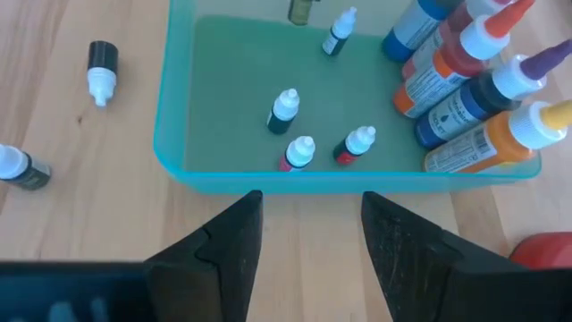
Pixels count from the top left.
the small food coloring bottle near x=358, y=141 real width ... 0.017m
